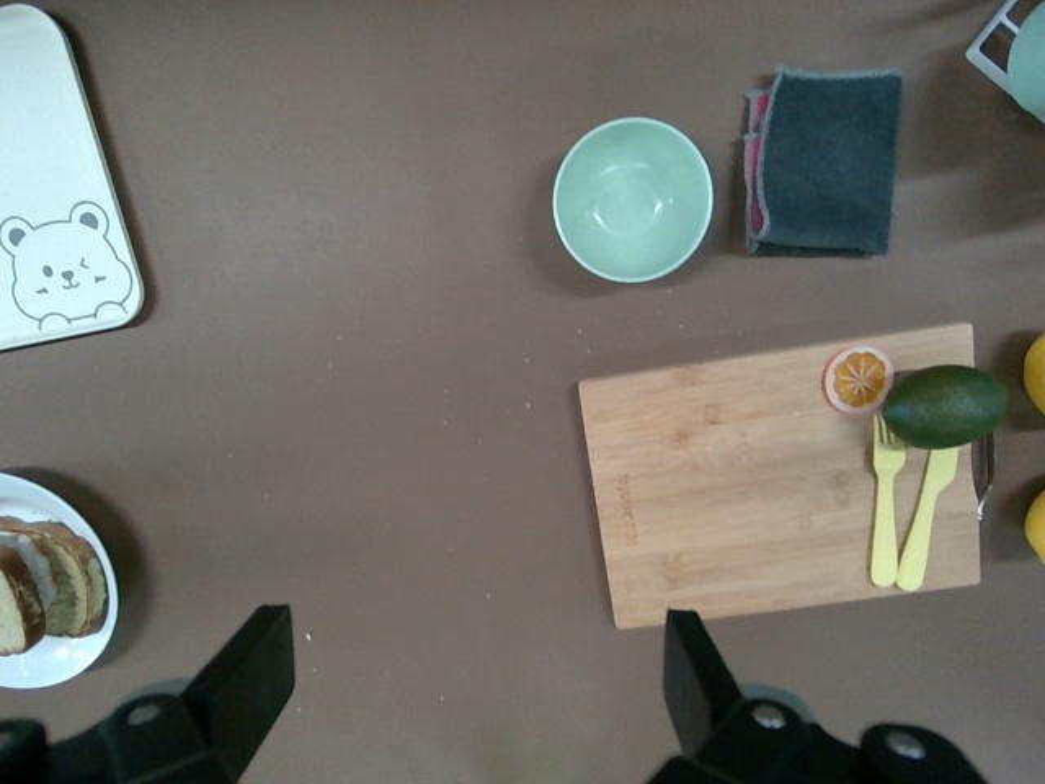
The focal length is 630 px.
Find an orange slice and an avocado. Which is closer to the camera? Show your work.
Orange slice: at (858, 374), depth: about 52.3 cm
Avocado: at (941, 407), depth: about 47.1 cm
Compare the depths: 47.1 < 52.3
Answer: avocado
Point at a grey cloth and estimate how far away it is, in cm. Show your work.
Location: (822, 178)
Endpoints: (822, 253), (825, 74)
Span in the image = sqrt((825 - 822)^2 + (253 - 74)^2) = 179 px
Physical span: about 13.7 cm
Distance from the camera = focal length * physical span / span in the image = 630 * 13.7 / 179 = 48.2 cm
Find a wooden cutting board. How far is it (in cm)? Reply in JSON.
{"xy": [735, 482], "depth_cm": 55.2}
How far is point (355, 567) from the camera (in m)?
0.61
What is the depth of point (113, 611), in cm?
59.8
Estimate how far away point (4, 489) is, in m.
0.59
